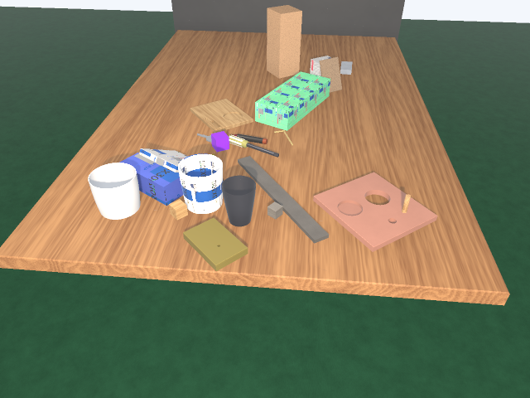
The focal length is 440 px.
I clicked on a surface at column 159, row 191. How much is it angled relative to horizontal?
90°
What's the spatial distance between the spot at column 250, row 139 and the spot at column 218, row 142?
8 centimetres
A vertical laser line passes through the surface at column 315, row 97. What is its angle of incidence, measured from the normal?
89°
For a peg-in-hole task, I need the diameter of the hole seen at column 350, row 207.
5 centimetres
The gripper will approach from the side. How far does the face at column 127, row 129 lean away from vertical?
90°
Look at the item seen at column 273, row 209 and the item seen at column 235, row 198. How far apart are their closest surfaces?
3 centimetres
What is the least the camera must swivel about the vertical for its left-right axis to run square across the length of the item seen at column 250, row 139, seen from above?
72°
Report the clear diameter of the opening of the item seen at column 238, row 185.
6 centimetres
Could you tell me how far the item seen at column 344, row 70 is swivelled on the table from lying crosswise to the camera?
80°
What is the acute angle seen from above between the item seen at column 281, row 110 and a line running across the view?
58°
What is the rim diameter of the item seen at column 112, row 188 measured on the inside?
8 centimetres
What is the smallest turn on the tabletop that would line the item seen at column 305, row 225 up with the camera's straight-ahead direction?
30°
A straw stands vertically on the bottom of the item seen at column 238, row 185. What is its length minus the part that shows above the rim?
7 centimetres
